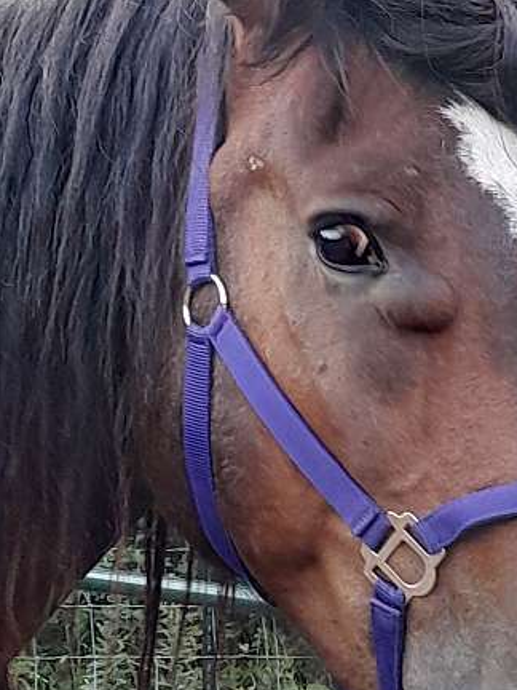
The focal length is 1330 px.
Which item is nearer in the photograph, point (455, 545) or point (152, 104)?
point (455, 545)

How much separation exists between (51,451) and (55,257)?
0.24 meters

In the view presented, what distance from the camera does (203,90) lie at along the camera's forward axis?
63.5 inches

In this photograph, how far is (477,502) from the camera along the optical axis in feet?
4.40

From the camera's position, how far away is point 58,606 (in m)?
1.86

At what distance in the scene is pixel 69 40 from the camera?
1720mm

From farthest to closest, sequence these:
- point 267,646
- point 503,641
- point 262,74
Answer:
point 267,646, point 262,74, point 503,641

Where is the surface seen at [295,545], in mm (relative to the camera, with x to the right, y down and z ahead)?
(42, 227, 1501)

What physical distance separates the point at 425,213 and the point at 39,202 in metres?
0.50

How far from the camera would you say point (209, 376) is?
5.04 feet

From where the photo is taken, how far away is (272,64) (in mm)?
1566

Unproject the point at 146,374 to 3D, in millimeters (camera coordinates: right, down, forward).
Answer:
(-136, 36, 1616)

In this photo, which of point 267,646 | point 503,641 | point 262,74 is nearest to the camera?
point 503,641

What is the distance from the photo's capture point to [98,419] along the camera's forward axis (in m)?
1.66

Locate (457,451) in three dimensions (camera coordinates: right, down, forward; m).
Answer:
(0.21, 0.11, 1.37)

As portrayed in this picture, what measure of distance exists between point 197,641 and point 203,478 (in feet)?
10.4

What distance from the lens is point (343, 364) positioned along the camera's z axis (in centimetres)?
142

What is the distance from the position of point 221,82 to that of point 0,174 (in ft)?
0.99

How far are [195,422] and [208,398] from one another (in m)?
0.03

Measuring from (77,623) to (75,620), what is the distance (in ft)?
0.33

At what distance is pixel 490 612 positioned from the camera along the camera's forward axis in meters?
1.33

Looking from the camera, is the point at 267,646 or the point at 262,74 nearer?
the point at 262,74

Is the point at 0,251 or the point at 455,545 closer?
the point at 455,545
